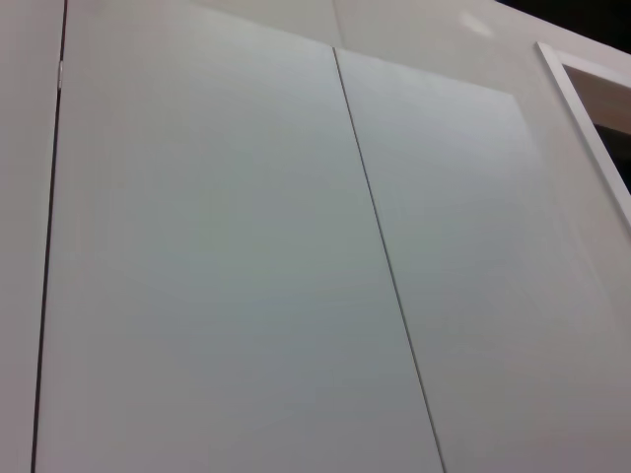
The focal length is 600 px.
The surface at [424, 73] has a depth from the camera of 110.2 centimetres.
In this photo, of the surface at [501, 73] and the surface at [242, 54], the one closer to the camera is the surface at [242, 54].
From where the picture was taken, the surface at [563, 328] is about 88.0 centimetres away.
From the lens, the surface at [173, 275] is about 62.5 centimetres away.
The depth at the surface at [531, 300] is 88.3 centimetres.
The surface at [571, 200] lies at a distance from the surface at [424, 73] of about 36.6 centimetres.
The surface at [571, 200] appears at a camera distance of 113.3 centimetres.
Measured in 3D, the distance from the surface at [242, 54] to the surface at [173, 275] is 40.0 centimetres.
